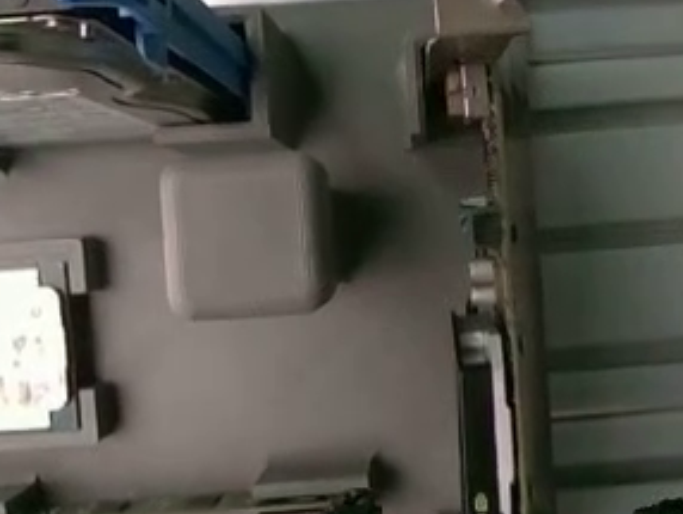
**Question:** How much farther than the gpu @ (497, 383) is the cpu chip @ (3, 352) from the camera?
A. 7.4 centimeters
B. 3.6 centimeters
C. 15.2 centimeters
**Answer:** A. 7.4 centimeters

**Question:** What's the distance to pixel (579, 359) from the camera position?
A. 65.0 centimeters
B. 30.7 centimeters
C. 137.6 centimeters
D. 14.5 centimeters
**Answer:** B. 30.7 centimeters

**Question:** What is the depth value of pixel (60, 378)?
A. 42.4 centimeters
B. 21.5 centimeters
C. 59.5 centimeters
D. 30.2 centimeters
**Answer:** D. 30.2 centimeters

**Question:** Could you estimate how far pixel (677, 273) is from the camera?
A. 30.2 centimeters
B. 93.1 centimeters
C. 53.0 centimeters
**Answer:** A. 30.2 centimeters

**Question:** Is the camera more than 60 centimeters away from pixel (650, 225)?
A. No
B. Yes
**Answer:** A. No

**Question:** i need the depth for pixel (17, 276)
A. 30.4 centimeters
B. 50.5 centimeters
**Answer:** A. 30.4 centimeters

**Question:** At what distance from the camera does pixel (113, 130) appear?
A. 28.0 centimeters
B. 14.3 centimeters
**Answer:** A. 28.0 centimeters

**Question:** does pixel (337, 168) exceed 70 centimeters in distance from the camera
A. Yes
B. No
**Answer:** B. No

